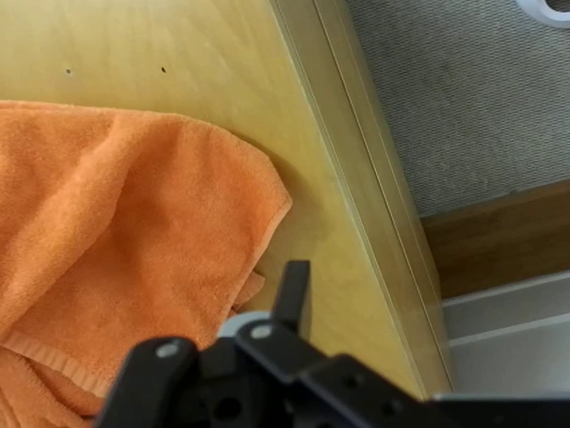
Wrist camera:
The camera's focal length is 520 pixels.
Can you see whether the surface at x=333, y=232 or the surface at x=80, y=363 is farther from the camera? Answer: The surface at x=333, y=232 is farther.
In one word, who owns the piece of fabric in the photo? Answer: Unknown
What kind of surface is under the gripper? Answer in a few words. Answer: A light wooden surface
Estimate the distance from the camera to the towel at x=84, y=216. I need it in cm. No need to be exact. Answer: 41 centimeters, roughly.
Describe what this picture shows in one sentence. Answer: A black gripper is held over a light wooden surface with a crumpled orange towel on it, and a grey textured area lies beyond the wood's edge.
